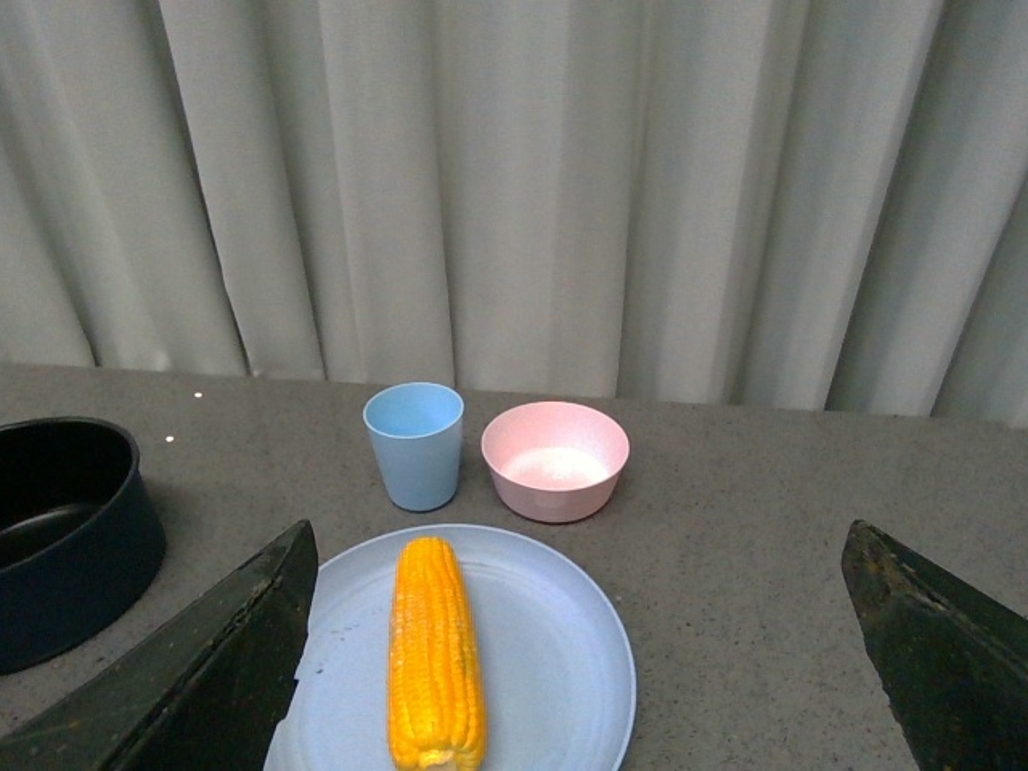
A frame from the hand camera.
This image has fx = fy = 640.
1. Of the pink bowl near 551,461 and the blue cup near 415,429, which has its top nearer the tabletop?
pink bowl
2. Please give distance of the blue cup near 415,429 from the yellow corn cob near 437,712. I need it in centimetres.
25.8
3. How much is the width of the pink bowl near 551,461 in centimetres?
11.1
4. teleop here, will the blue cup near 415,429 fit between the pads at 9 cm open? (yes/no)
Yes
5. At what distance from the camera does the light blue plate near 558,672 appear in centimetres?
37.9
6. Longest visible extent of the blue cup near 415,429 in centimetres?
10.2
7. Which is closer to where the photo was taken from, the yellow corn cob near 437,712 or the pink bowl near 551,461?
yellow corn cob
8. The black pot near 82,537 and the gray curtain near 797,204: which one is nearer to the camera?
black pot
